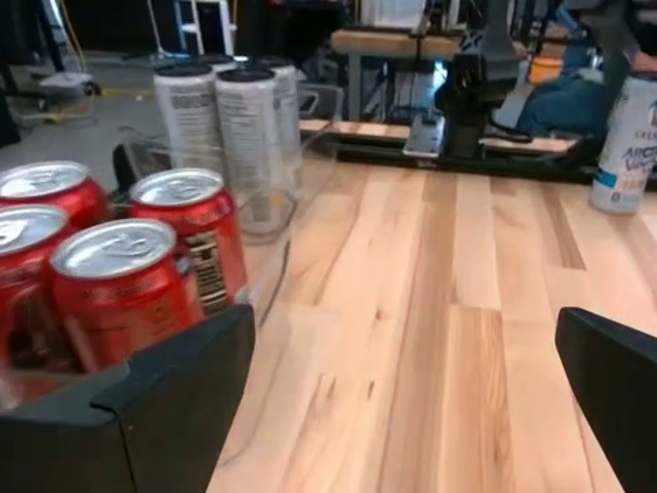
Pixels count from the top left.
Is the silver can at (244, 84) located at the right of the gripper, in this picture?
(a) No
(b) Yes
a
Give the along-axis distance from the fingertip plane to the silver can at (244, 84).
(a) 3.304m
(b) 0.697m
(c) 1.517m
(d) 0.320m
d
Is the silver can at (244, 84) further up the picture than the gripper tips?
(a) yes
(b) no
a
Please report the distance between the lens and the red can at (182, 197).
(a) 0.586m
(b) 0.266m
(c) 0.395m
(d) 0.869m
b
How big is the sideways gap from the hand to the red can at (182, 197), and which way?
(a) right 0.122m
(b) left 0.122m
b
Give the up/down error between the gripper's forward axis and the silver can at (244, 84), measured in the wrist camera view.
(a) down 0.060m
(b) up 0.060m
b
